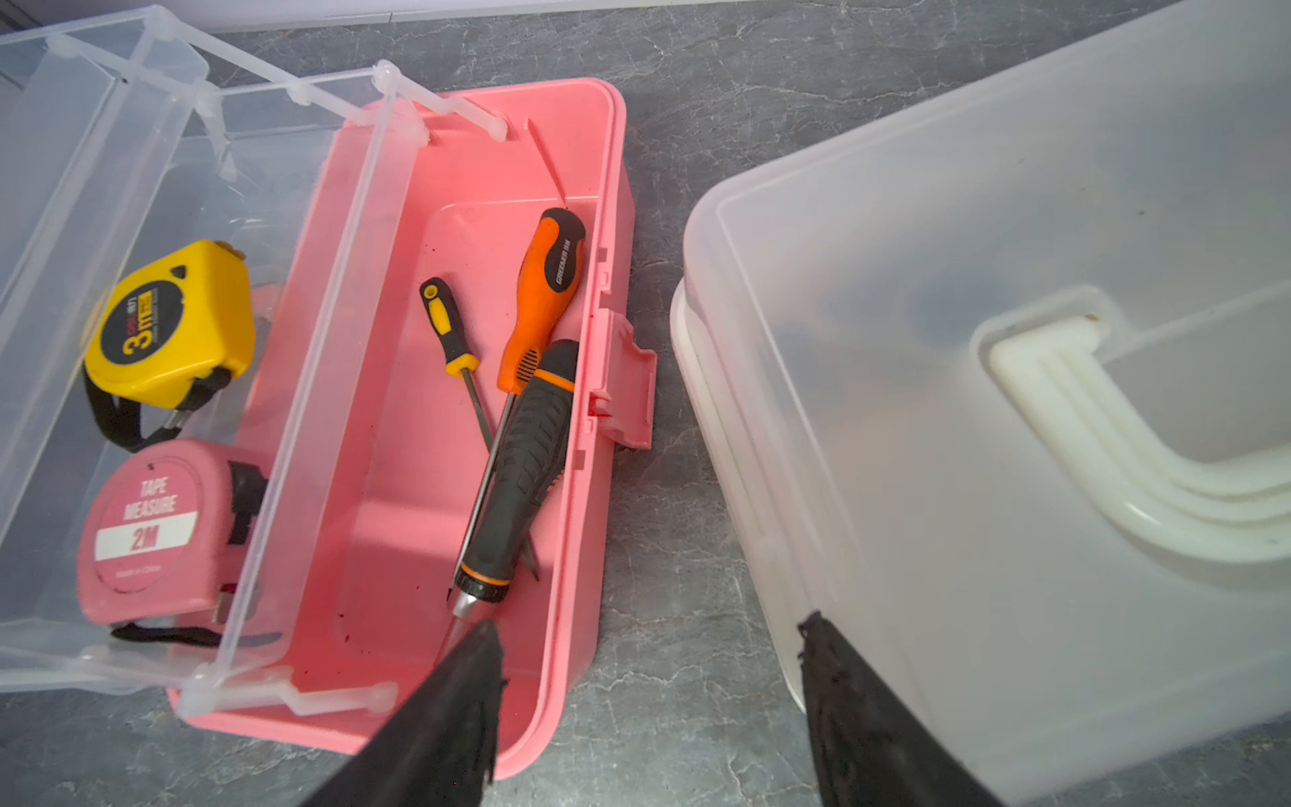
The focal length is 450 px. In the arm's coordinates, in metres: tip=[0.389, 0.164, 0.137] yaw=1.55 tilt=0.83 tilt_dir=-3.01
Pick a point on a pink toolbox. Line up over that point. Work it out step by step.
Pink toolbox: pixel (391, 490)
Spot straight below the gripper: (691, 609)
Error right in the image ≈ -0.163 m
Error up in the image ≈ 0.054 m
Image right, in the arm's axes = (cos(yaw), sin(yaw)) = (cos(1.55), sin(1.55)) = (0.021, 1.000)
Image up, in the arm's axes = (-sin(yaw), cos(yaw)) = (-1.000, 0.021)
Move = error right * image right + error up * image up = -0.163 * (0.021, 1.000) + 0.054 * (-1.000, 0.021) = (-0.057, -0.162) m
New position = tip + move = (0.389, 0.164) + (-0.057, -0.162) = (0.332, 0.002) m
Length of the move = sqrt((-0.057)^2 + (-0.162)^2) = 0.172 m
Lined up to begin with (within 0.02 m)? 0.172 >= 0.02, so no
